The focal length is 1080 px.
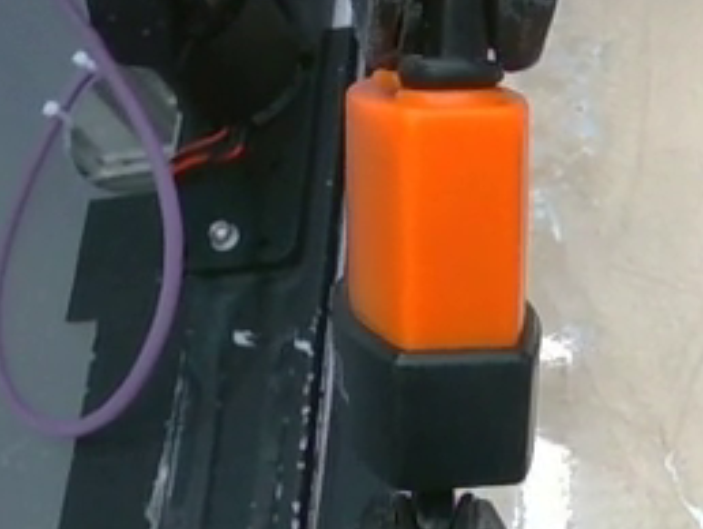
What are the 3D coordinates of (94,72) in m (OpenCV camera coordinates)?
(-0.130, -0.096, 0.575)

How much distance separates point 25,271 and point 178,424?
5.04 inches

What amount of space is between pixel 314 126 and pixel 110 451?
6.76 inches

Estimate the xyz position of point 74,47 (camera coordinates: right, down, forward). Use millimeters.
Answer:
(-144, -112, 596)

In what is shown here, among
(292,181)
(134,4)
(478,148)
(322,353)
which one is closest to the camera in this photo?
(478,148)

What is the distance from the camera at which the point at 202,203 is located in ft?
1.650

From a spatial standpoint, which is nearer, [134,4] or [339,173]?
[134,4]

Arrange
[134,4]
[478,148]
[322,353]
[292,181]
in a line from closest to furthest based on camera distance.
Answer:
[478,148], [134,4], [322,353], [292,181]

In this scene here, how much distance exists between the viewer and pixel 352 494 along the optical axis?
0.419 meters

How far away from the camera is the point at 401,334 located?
112mm

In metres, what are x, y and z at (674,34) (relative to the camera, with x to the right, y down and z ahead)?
(0.139, -0.099, 0.465)

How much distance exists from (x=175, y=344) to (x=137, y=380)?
28 mm

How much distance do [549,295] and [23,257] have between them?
0.262 m

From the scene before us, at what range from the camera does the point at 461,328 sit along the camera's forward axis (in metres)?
0.111

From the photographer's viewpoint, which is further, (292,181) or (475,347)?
(292,181)

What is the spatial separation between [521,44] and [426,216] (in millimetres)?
21

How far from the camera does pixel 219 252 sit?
48.6 cm

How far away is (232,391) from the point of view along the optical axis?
45.7 centimetres

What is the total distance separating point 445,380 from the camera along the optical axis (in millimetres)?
112

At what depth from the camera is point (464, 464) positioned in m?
0.117

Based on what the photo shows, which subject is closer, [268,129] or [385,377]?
[385,377]

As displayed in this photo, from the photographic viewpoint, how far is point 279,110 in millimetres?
506

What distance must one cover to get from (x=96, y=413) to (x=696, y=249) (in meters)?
0.256
